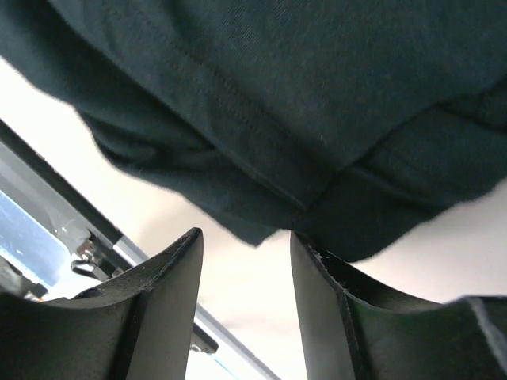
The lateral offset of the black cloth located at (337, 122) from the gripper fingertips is 3.3 cm right.
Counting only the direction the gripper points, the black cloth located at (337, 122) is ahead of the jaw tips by 0.7 cm.
